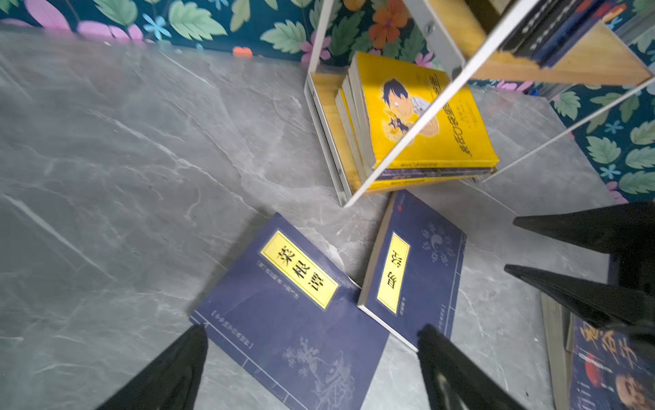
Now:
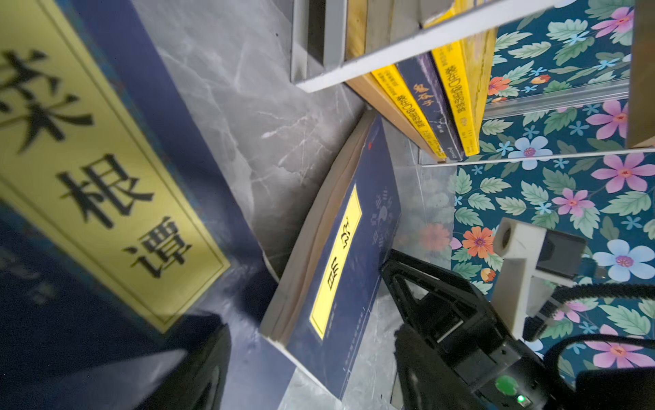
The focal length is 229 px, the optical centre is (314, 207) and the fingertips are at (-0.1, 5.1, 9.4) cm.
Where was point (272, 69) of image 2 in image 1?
[332, 208]
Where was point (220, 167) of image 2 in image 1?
[323, 252]
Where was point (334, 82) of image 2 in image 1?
[356, 199]
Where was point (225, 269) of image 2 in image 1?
[337, 286]
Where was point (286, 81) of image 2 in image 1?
[339, 207]
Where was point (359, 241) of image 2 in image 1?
[415, 261]
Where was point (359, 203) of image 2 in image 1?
[404, 240]
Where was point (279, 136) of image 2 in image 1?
[344, 230]
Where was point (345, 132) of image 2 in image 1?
[382, 208]
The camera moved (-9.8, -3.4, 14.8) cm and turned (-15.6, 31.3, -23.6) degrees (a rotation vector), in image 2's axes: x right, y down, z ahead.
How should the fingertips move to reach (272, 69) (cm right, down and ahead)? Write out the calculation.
In image 1: (332, 208)
Lens distortion: small
Without the rotation = (332, 208) rotated by (15.6, -31.3, 23.6) degrees = (212, 120)
Disparity in x = 212 - 272 = -60 px
Pixels from centre = 212 - 314 = -102 px
Depth = (focal length × move right - pixels from centre × move ahead) / disparity = (229 × (-9.8) - (-102) × 14.8) / (-60) = (-2244.2 - (-1509.6)) / (-60) = -734.6 / (-60) = 12.2 cm
Right of the camera ≈ -2.2 cm
Down from the camera ≈ -6.9 cm
From the fingertips = (right, down, depth) - fingertips = (-2.2, -6.9, 12.2) - (-0.1, 5.1, 9.4) = (-2.1, -12.0, 2.8) cm
Between the fingers? no
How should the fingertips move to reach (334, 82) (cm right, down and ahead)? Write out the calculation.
In image 1: (356, 199)
Lens distortion: small
Without the rotation = (356, 199) rotated by (15.6, -31.3, 23.6) degrees = (243, 124)
Disparity in x = 243 - 334 = -91 px
Pixels from centre = 243 - 314 = -71 px
Depth = (focal length × move right - pixels from centre × move ahead) / disparity = (229 × (-9.8) - (-71) × 14.8) / (-91) = (-2244.2 - (-1050.8)) / (-91) = -1193.4 / (-91) = 13.1 cm
Right of the camera ≈ 1.1 cm
Down from the camera ≈ -6.7 cm
From the fingertips = (right, down, depth) - fingertips = (1.1, -6.7, 13.1) - (-0.1, 5.1, 9.4) = (1.2, -11.8, 3.7) cm
Between the fingers? no
